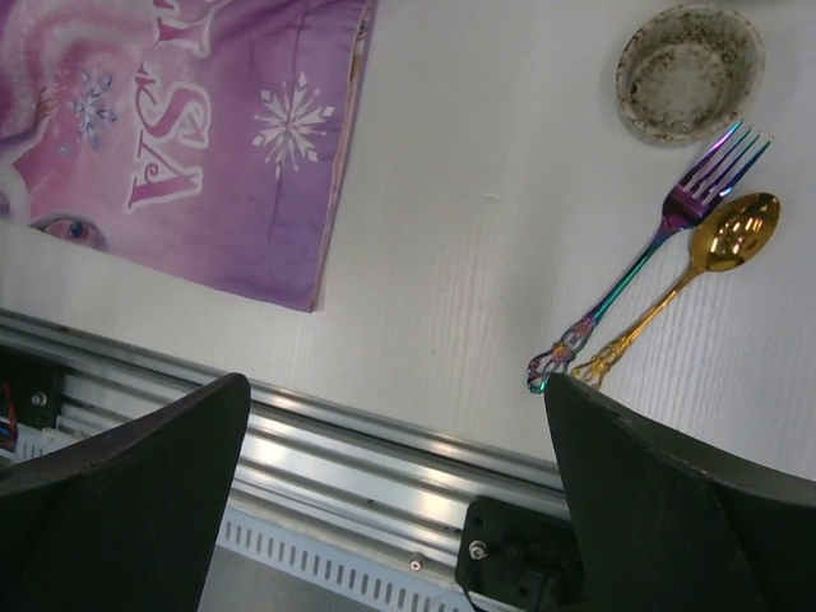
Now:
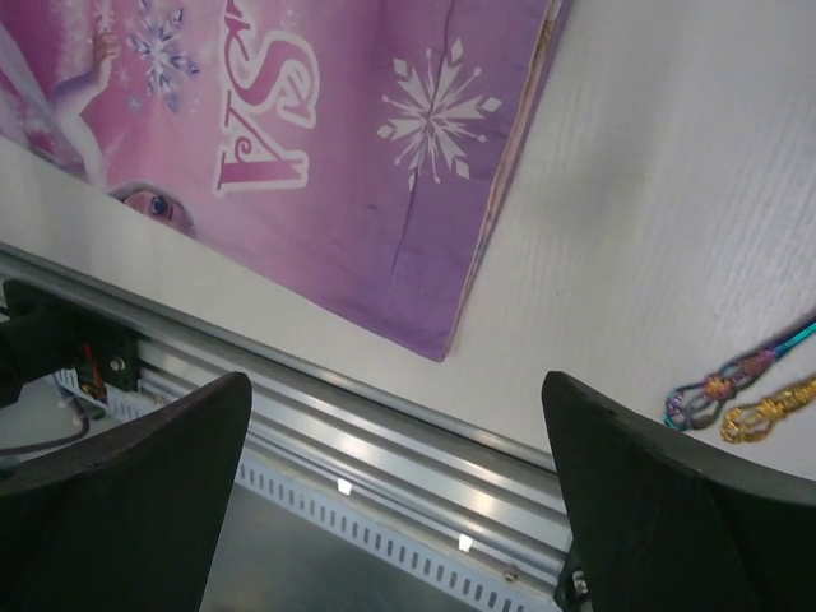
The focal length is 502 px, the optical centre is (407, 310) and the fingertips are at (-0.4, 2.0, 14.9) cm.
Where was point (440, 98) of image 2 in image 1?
[294, 111]
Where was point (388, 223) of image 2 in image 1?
[263, 208]
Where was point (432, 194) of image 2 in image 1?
[294, 179]
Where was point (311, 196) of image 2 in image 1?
[205, 200]
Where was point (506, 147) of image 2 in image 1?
[341, 138]
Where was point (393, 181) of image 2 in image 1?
[265, 175]
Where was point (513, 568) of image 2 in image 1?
[418, 555]
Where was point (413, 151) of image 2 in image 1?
[278, 149]
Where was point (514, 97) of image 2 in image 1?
[342, 104]
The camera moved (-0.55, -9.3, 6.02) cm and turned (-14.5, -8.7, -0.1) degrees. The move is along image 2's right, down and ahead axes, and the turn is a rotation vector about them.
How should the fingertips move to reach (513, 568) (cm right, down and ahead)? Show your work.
Match in image 1: (418, 555)
Lens distortion: small
With the camera's turn undone = (418, 555) rotated by (14.5, 8.7, 0.1) degrees = (491, 414)
Disparity in y = 414 - 568 = -154 px
Pixels from centre = 414 - 310 = 104 px
Depth = (focal length × move down - pixels from centre × move ahead) / disparity = (502 × (-9.3) - 104 × 6.02) / (-154) = (-4668.6 - 626.08) / (-154) = -5294.68 / (-154) = 34.4 cm
Right of the camera ≈ 7.3 cm
Down from the camera ≈ 17.9 cm
From the fingertips = (right, down, depth) - fingertips = (7.3, 17.9, 34.4) - (-0.4, 2.0, 14.9) = (7.7, 15.9, 19.5) cm
Would closing now pinch that exact spot? no
